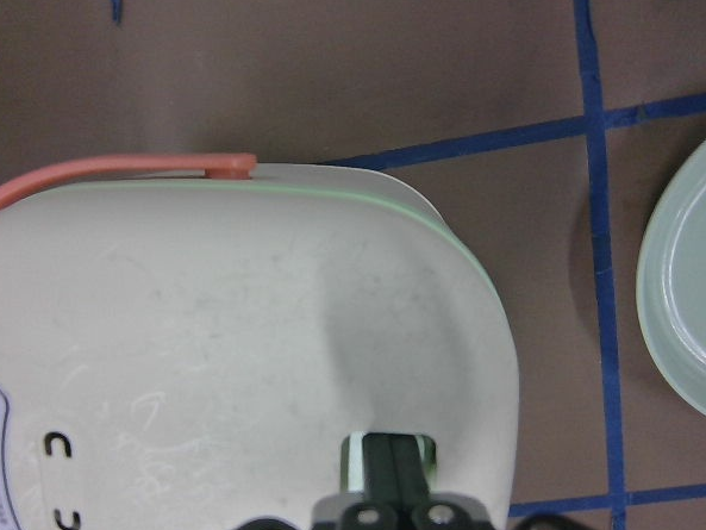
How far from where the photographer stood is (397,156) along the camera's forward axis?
1.028 feet

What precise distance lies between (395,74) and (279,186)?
6.71 inches

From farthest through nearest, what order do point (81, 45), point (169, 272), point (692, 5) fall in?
point (81, 45)
point (692, 5)
point (169, 272)

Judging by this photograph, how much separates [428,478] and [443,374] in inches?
1.20

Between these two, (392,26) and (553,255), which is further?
(553,255)

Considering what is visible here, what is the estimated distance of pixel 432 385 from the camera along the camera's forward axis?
0.493ft

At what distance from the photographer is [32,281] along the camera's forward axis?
15.1 centimetres

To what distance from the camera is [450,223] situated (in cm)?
32.1

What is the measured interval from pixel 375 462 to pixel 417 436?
0.058 feet

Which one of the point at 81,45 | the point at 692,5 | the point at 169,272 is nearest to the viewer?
the point at 169,272

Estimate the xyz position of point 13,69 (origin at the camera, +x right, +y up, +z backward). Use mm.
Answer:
(-195, 112, -315)

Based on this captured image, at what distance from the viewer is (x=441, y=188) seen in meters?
0.316

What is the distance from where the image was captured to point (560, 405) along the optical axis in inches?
13.56

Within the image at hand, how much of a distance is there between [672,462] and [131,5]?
42.5 cm

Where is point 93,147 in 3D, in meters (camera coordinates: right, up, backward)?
(-0.152, 0.069, -0.323)

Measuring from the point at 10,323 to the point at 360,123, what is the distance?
0.210 m

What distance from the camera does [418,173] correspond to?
0.315 meters

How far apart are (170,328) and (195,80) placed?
20.5 centimetres

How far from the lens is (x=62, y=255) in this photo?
151mm

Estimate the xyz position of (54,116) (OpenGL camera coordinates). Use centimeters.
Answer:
(-17.4, 8.7, -32.0)

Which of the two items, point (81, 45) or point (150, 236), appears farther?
point (81, 45)

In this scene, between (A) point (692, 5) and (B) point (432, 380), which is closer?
(B) point (432, 380)

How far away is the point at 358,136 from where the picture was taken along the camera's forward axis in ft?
1.024
